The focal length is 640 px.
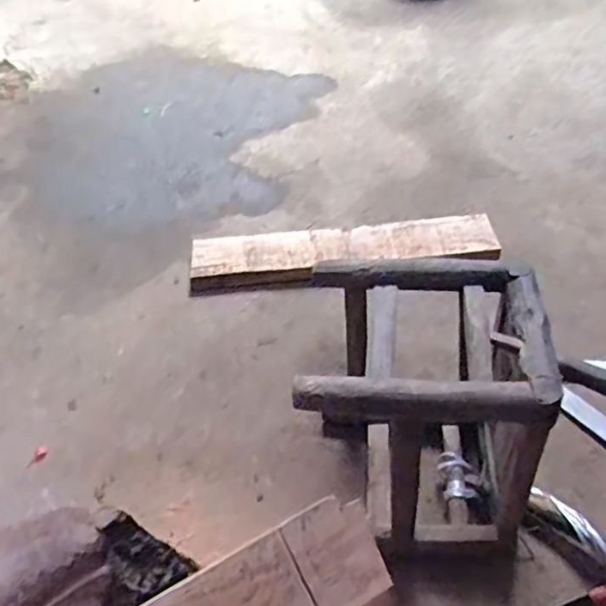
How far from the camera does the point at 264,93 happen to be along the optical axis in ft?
6.96

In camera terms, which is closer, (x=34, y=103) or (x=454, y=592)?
(x=454, y=592)

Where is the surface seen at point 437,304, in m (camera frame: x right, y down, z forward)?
(0.273, 0.003, 1.298)

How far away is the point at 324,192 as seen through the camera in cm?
174.6

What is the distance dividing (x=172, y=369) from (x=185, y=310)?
5.43 inches

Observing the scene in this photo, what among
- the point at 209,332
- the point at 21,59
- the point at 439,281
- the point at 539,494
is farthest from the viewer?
the point at 21,59

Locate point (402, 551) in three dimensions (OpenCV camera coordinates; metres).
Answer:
(0.146, 0.365, 0.939)

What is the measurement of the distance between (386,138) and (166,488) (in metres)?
1.19

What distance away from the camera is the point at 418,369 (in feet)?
4.34

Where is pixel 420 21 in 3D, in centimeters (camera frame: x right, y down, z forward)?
(48.6, -117.1, 265.8)

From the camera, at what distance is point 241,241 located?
1426 millimetres

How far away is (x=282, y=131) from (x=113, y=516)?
143.8cm

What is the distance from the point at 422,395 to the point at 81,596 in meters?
0.41

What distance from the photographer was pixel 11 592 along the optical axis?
1.886 feet

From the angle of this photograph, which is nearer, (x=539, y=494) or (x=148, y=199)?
(x=539, y=494)

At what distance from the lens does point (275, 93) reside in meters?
2.15

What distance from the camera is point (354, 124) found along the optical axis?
1.86 metres

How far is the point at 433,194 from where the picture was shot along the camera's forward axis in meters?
1.58

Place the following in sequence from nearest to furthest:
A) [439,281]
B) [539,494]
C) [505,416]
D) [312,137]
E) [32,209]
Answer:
[505,416] → [439,281] → [539,494] → [32,209] → [312,137]

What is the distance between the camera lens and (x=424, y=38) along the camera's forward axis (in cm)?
226.8

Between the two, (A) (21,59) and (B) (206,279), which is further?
(A) (21,59)

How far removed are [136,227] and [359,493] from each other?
0.94m

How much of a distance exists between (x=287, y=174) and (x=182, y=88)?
0.55 m
